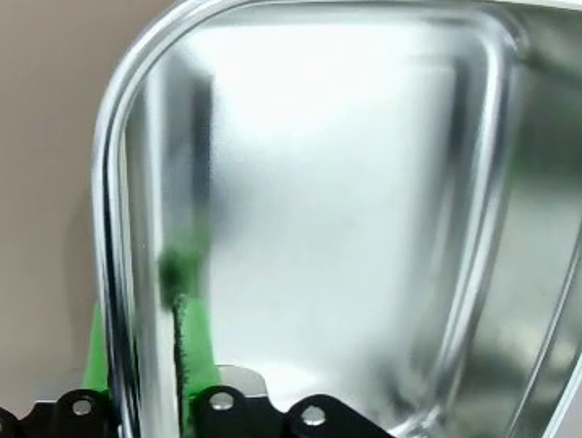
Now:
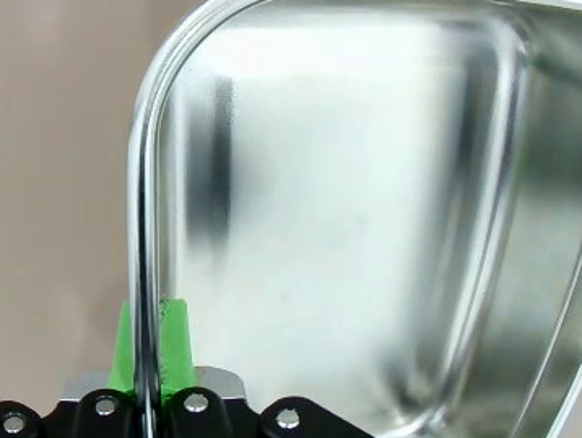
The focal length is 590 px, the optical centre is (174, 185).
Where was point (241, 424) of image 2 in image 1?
on the gripper
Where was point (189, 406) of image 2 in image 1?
on the gripper
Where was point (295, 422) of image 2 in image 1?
on the gripper
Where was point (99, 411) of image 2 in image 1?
on the gripper
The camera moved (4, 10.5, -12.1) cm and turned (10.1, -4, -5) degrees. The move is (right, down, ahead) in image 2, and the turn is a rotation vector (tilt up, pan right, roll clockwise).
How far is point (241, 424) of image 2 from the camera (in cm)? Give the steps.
In image 1: it moves with the camera, so can't triangulate
Depth ≈ 10.6 cm
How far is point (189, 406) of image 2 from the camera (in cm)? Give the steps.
In image 1: it moves with the camera, so can't triangulate
Depth ≈ 10.8 cm
